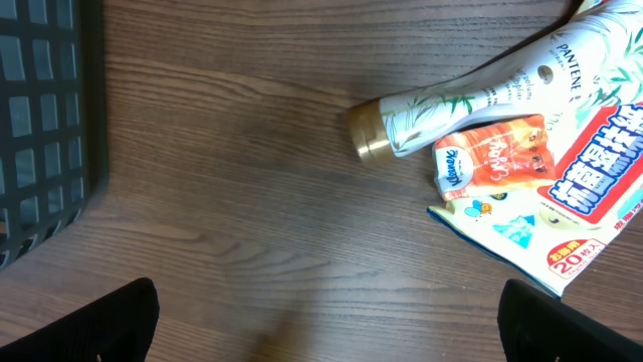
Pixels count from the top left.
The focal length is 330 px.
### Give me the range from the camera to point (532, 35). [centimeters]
24.3cm.

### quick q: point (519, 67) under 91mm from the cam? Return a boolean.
False

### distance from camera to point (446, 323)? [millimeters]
328mm.

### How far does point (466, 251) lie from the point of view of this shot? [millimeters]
302mm.

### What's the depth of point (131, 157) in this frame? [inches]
12.7in.

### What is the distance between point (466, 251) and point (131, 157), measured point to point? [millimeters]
336mm.

